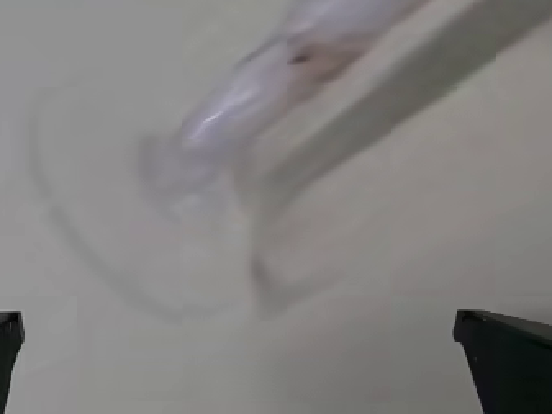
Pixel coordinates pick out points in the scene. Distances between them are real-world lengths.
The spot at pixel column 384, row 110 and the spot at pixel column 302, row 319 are 5.7 centimetres apart.
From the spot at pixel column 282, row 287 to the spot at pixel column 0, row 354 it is 9.4 centimetres.
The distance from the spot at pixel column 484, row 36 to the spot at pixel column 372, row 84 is 3.0 centimetres.
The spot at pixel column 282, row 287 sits 17.1 centimetres from the camera.
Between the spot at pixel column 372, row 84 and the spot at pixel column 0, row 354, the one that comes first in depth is the spot at pixel column 0, row 354.
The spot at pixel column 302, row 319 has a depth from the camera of 16.1 centimetres.
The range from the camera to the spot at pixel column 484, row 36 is 15.9 centimetres.
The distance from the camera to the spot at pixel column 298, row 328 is 16.0 centimetres.
